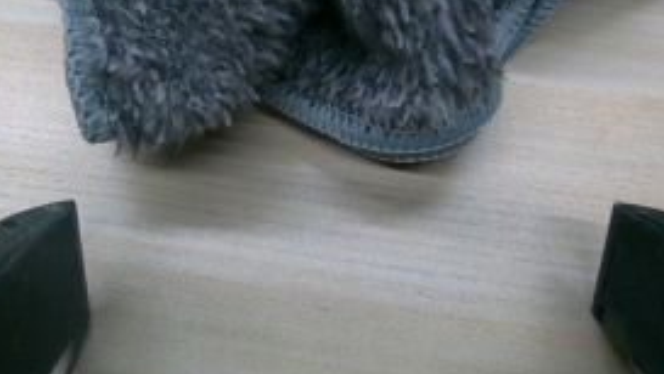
Could you figure out which of pixel x=259, y=91 and pixel x=27, y=338 is farther away?
Of the pair pixel x=259, y=91 and pixel x=27, y=338, the one farther out is pixel x=259, y=91.
Is the camera more than 4 centimeters away from pixel x=173, y=122?
Yes
Let me know the depth of pixel x=110, y=263. Report lengths in cm.
The range from the camera to pixel x=110, y=263 is 9.9 centimeters.
Please give distance of pixel x=349, y=355 from pixel x=490, y=231. Report lengths in cm.
The real-world distance between pixel x=349, y=355 and pixel x=490, y=231 is approximately 3.7 centimeters.
Tell me how far it is between pixel x=110, y=263 and pixel x=645, y=193. Report lengths in cm.
Pixel x=645, y=193 lies at a distance from pixel x=110, y=263 of about 10.9 centimeters.
